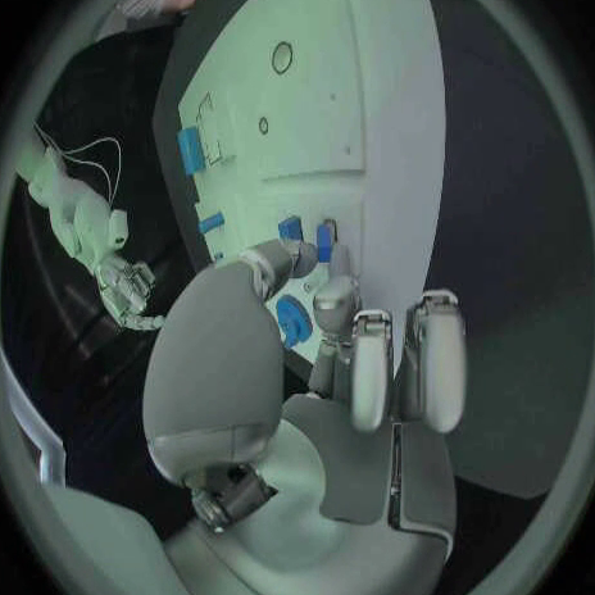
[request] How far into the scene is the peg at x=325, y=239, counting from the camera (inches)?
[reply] 5 inches.
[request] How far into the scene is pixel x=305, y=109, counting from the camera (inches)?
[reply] 4 inches.
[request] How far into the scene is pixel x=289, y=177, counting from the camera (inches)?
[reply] 6 inches.
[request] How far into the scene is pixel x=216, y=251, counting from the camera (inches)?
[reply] 12 inches.
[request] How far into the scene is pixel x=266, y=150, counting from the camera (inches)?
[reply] 5 inches.
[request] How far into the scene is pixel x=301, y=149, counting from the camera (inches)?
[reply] 5 inches.
